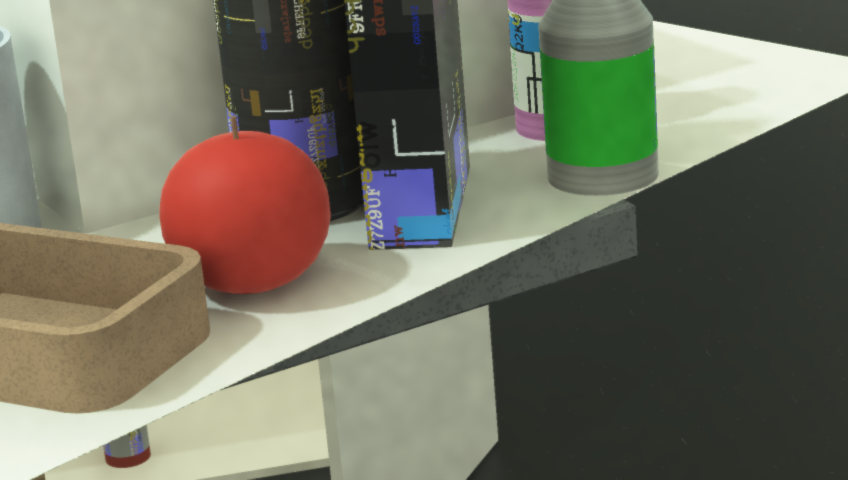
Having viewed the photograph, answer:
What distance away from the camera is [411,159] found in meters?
0.92

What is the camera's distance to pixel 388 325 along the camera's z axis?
0.92m

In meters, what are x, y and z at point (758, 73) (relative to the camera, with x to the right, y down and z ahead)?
(0.189, -0.094, 1.134)

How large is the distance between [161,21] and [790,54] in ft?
1.27

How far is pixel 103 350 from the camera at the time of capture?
797 mm

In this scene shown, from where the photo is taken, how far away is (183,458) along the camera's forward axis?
8.162 ft

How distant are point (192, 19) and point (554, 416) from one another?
1.61 m

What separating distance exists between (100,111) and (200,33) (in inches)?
2.48

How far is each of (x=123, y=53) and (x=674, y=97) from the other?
1.033 feet

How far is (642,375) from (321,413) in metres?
0.42

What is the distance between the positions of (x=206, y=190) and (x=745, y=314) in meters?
1.99

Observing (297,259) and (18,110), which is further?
(18,110)

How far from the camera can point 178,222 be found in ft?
2.86

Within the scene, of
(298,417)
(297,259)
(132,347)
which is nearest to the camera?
(132,347)

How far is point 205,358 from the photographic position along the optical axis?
0.84 m

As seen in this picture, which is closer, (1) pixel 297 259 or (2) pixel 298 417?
(1) pixel 297 259

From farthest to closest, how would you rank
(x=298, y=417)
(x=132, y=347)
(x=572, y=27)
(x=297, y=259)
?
(x=298, y=417) → (x=572, y=27) → (x=297, y=259) → (x=132, y=347)

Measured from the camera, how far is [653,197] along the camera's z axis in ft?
10.52

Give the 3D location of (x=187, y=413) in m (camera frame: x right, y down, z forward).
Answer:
(-0.306, 0.224, 2.602)

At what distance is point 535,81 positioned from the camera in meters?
1.05

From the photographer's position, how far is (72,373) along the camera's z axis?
2.615 ft

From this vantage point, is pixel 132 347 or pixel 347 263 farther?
pixel 347 263

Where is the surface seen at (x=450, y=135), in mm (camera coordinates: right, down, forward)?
(12, -49, 942)
